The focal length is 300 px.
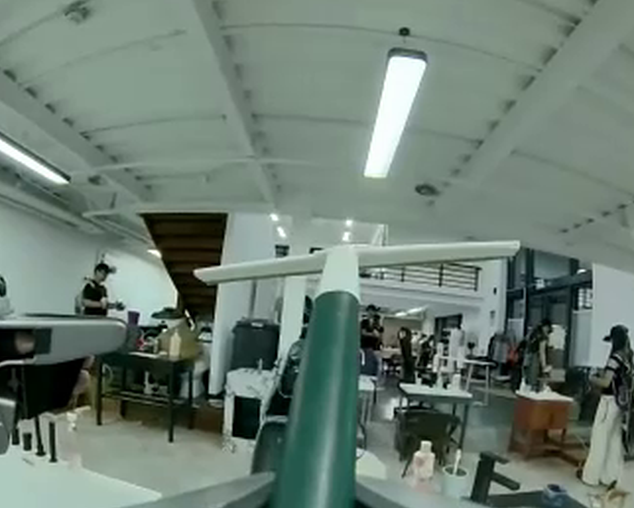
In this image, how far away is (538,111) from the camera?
5.141 feet

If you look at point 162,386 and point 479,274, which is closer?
point 162,386

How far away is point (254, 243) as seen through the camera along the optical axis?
178.23 inches

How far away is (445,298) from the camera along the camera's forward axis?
5.355 metres

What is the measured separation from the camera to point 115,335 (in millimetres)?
215

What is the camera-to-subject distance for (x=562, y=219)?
3147mm

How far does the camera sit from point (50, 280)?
140.03 inches

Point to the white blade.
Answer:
(365, 258)

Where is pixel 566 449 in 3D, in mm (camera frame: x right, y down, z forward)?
(3161, 2232, 2507)

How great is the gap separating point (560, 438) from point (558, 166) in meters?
3.284

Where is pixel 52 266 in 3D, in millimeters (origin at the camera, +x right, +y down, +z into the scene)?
(-3946, -12, 3618)

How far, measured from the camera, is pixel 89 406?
287.8 centimetres

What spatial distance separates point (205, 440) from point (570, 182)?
4564mm

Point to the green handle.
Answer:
(314, 467)

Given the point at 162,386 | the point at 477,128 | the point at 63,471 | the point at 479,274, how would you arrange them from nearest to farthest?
the point at 63,471 → the point at 477,128 → the point at 162,386 → the point at 479,274

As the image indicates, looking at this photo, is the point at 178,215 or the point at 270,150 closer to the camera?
the point at 270,150

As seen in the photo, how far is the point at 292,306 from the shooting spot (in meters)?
3.259

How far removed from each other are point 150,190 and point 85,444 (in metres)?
3.110

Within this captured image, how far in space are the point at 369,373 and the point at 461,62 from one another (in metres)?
3.162
